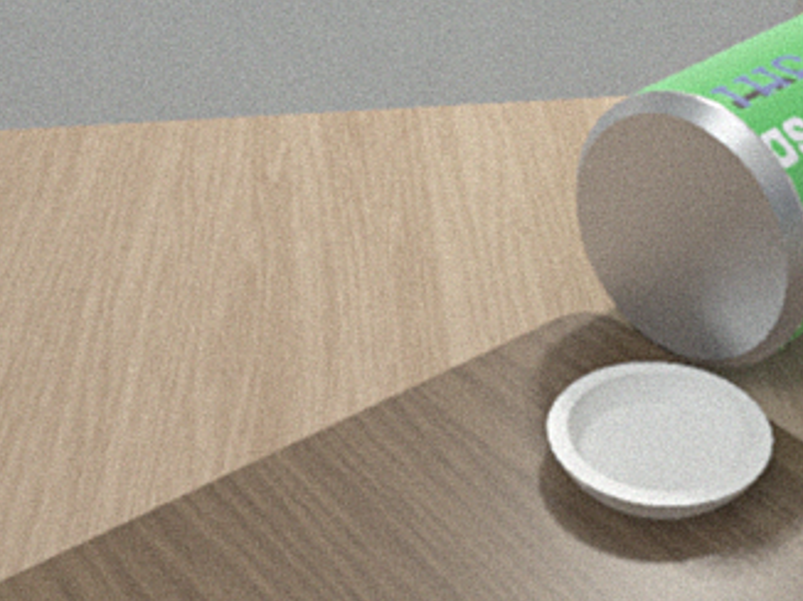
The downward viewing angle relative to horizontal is 34 degrees.
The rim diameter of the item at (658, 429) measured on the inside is 44 mm.
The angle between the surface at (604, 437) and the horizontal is 0 degrees.
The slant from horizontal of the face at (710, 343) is 90 degrees.
